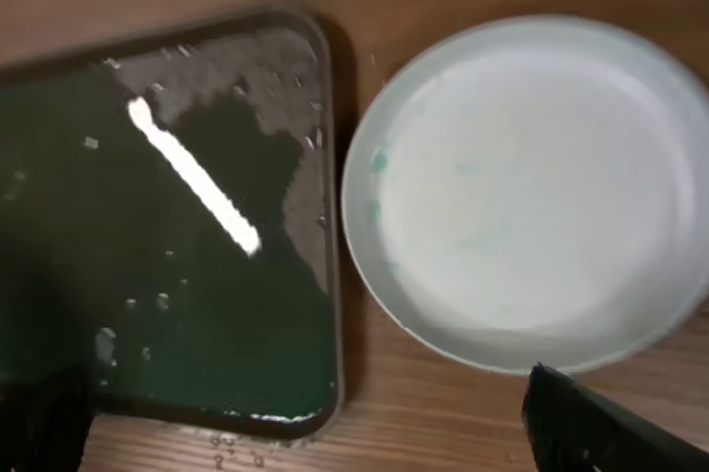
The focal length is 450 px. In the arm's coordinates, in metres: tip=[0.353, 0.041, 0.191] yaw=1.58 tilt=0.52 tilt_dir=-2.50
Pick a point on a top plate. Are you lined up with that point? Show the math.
Top plate: pixel (547, 193)
Where the gripper would land: (411, 272)
Error right in the picture: about 0.076 m
Error up in the picture: about 0.047 m
Picture right, in the arm's axes = (cos(yaw), sin(yaw)) = (cos(1.58), sin(1.58)) = (-0.009, 1.000)
Picture up, in the arm's axes = (-sin(yaw), cos(yaw)) = (-1.000, -0.009)
Move = error right * picture right + error up * picture up = 0.076 * (-0.009, 1.000) + 0.047 * (-1.000, -0.009) = (-0.048, 0.076) m
Target = tip + move = (0.353, 0.041) + (-0.048, 0.076) = (0.305, 0.117) m
Distance to move = sqrt((-0.048)^2 + 0.076^2) = 0.090 m
Lined up (within 0.02 m)? 0.090 >= 0.02, so no
